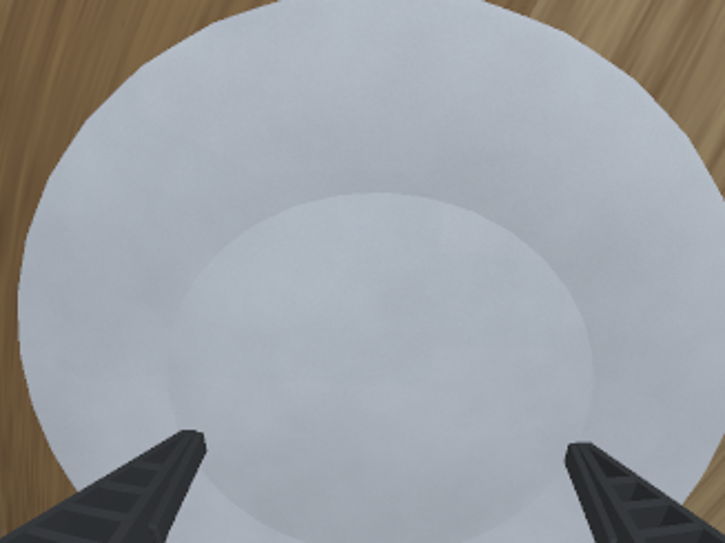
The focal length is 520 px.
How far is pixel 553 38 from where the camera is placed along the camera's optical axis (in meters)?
0.11

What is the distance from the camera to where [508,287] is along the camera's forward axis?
0.15 metres

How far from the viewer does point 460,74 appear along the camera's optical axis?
11.9cm

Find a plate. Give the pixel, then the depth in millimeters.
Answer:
(382, 306), 151 millimeters

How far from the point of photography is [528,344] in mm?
152

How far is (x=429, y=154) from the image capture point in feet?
0.43

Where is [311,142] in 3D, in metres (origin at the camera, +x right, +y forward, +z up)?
(-0.013, 0.131, 0.033)

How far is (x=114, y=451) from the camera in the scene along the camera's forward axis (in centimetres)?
16.7

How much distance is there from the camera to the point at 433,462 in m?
0.17

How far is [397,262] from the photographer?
5.74 inches
